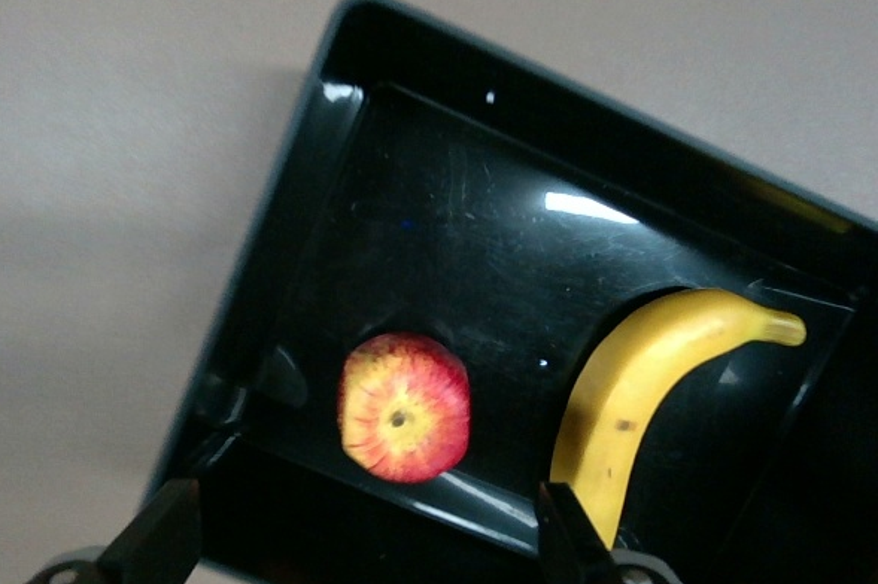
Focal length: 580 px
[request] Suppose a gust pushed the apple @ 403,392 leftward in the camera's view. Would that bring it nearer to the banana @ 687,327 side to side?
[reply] no
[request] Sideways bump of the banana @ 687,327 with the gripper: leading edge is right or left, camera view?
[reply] right
